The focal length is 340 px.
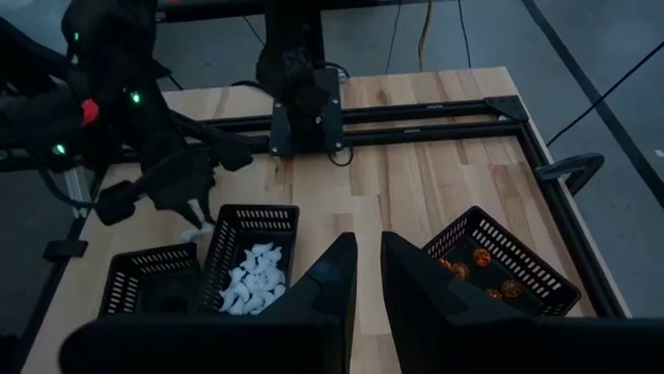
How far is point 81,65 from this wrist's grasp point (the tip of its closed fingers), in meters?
0.341

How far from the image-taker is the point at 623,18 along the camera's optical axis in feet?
7.676

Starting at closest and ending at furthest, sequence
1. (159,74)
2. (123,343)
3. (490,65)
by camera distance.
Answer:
(123,343) → (159,74) → (490,65)

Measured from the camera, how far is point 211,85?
202.1cm

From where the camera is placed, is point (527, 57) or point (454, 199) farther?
point (527, 57)

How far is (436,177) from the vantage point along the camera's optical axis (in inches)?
21.60

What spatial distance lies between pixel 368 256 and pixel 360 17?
88.07 inches

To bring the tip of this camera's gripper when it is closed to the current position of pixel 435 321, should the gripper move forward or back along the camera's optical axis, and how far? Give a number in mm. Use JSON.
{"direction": "back", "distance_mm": 47}

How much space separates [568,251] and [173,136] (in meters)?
0.535

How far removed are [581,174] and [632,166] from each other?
154.9 centimetres

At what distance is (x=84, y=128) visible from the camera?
0.329 metres

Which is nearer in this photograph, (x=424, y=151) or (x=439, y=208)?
(x=439, y=208)

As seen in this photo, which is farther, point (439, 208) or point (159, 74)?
point (439, 208)

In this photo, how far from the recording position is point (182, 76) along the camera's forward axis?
210.5cm

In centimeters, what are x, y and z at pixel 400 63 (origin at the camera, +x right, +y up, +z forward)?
(40.6, 73.4, 200.6)

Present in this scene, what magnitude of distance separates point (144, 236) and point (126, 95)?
0.257m

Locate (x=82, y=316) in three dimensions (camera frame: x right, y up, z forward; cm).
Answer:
(-33.7, -17.3, 45.0)

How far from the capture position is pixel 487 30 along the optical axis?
7.676ft

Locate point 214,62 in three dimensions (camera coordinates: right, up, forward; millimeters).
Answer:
(-761, 799, 2163)

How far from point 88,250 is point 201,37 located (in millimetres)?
2222

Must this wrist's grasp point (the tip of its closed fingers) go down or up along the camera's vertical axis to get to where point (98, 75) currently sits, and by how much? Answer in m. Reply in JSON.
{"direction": "up", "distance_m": 0.122}

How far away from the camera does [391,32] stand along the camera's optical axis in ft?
7.187

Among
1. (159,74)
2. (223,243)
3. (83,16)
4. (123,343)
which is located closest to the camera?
(123,343)

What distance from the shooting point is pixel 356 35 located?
219.9 centimetres

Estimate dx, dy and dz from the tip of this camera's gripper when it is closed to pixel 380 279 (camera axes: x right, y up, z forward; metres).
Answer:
(0.054, -0.107, 0.350)

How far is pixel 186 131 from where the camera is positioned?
0.531 m

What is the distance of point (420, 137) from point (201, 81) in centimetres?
184.8
